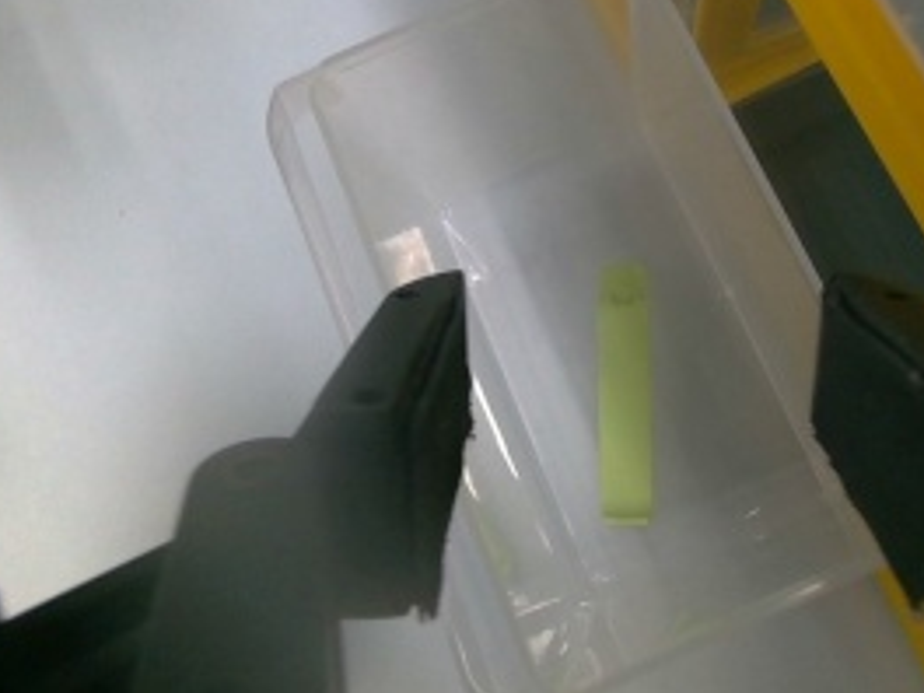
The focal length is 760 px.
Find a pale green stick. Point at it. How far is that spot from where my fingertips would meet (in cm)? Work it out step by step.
Where the fingertips would meet: at (636, 326), depth ≈ 11.2 cm
Pale green stick: at (624, 390), depth ≈ 19.4 cm
Ahead = object depth - fingertip depth = 19.4 - 11.2 = 8.2 cm
Right of the fingertips ≈ 0.3 cm
Down from the fingertips ≈ 2.1 cm
Straight-line distance = √(ahead² + right² + down²) = √(8.2² + 0.3² + 2.1²) = 8.5 cm
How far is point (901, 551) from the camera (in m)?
0.080
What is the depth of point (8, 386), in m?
0.235
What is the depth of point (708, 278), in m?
0.231
